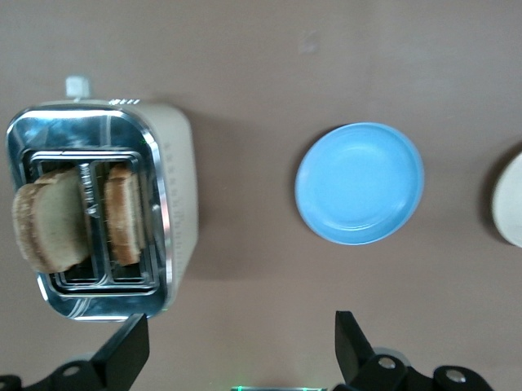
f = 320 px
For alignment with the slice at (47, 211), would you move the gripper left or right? left
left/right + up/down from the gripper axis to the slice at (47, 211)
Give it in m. 0.197 metres left, 0.038 metres up
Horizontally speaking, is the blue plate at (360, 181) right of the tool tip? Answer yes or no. yes
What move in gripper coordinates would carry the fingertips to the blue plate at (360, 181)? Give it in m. 0.165 metres right, 0.060 metres up, 0.350 metres forward
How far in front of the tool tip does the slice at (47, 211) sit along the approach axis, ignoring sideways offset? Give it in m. 0.139 metres
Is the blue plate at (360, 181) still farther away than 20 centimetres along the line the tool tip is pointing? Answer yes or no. yes
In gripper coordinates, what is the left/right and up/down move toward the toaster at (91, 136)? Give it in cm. 15.6 centimetres left, 11.0 centimetres up
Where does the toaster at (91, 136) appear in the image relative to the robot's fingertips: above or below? above
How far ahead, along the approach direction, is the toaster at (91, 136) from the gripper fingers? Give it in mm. 149 millimetres
